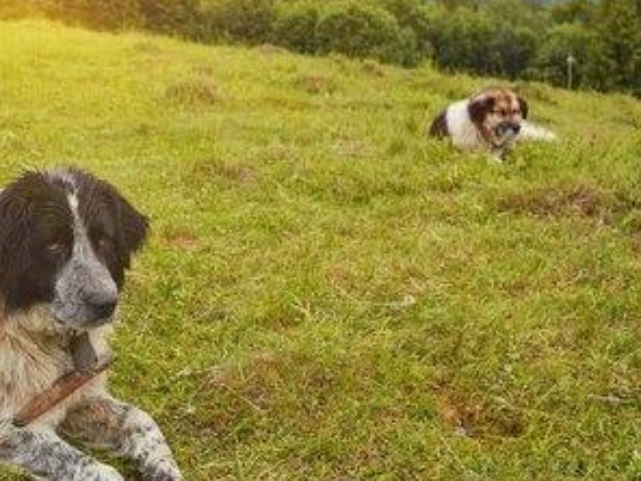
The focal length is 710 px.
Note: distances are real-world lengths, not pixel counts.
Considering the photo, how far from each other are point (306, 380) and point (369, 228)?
2.84 meters

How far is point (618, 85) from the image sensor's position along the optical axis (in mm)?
61298

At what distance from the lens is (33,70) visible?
13468 millimetres

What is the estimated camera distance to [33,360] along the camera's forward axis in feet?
11.4

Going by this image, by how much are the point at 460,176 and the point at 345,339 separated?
13.4 feet

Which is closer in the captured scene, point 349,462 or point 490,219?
point 349,462

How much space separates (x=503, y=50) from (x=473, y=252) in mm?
81890

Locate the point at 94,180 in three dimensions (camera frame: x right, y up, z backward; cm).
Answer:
(-117, 31, -352)

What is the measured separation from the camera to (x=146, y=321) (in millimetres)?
4877

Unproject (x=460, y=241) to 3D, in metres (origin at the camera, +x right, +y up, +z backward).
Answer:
(1.18, 0.01, -6.49)

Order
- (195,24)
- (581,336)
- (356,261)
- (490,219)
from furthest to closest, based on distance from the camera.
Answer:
(195,24), (490,219), (356,261), (581,336)

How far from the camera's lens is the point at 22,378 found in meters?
3.41

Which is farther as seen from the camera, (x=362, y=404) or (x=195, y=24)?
(x=195, y=24)

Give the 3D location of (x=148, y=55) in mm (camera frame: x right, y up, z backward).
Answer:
(-4317, 4668, -17110)

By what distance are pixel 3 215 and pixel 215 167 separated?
16.7ft

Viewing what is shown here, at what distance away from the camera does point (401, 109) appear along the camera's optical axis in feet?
44.1

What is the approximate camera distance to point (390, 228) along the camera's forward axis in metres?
6.96

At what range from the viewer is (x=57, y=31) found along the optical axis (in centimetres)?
2031

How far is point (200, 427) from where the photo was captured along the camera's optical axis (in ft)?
12.8

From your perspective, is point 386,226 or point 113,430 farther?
point 386,226

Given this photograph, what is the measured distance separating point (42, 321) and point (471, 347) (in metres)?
2.59

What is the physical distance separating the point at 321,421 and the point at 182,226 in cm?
318

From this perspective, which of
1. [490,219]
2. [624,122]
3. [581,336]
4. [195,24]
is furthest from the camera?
[195,24]
